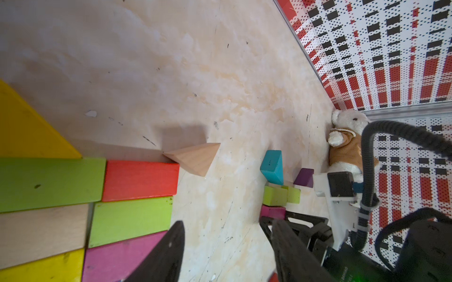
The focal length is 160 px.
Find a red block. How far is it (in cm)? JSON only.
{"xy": [140, 181], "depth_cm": 13.6}
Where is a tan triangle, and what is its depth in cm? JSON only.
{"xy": [195, 158], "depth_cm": 15.8}
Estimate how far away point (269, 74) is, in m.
0.305
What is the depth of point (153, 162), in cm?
14.5
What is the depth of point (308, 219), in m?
0.275
